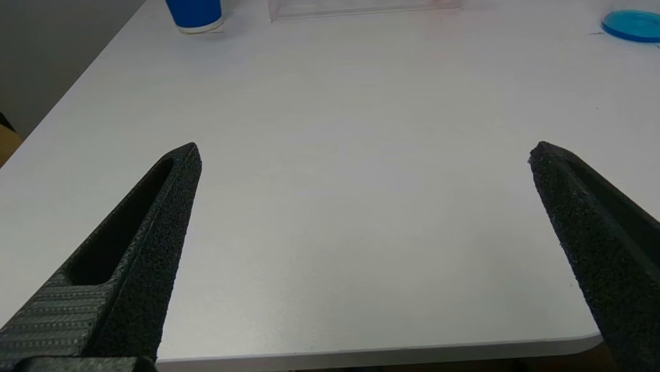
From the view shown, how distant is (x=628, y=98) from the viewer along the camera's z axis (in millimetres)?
353

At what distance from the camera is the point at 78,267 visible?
0.258 ft

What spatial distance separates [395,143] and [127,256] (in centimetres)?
26.9

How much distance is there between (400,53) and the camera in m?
0.437

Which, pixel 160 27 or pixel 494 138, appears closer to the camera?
pixel 494 138

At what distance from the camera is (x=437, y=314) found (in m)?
0.226

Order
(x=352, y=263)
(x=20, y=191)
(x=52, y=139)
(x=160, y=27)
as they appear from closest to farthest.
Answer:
(x=352, y=263) < (x=20, y=191) < (x=52, y=139) < (x=160, y=27)

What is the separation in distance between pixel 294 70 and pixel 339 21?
0.125m

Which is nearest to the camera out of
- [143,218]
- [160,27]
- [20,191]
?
[143,218]

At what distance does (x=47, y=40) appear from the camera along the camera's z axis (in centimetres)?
79.4

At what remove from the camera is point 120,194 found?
1.021 feet

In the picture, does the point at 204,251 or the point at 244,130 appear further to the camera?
the point at 244,130

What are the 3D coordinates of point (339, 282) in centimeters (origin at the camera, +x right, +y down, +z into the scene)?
(0.5, 5.5, 24.4)

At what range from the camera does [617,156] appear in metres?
0.302

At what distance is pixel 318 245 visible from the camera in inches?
10.44

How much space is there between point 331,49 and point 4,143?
6.119ft

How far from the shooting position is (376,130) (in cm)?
34.4

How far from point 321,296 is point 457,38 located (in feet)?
1.124

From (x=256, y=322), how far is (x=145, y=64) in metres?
0.352

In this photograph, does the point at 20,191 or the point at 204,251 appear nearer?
the point at 204,251

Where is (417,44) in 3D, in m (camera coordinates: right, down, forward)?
(0.095, -0.154, 0.449)

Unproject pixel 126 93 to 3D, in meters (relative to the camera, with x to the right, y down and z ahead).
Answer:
(-0.205, -0.093, 0.419)

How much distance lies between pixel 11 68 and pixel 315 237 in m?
0.905
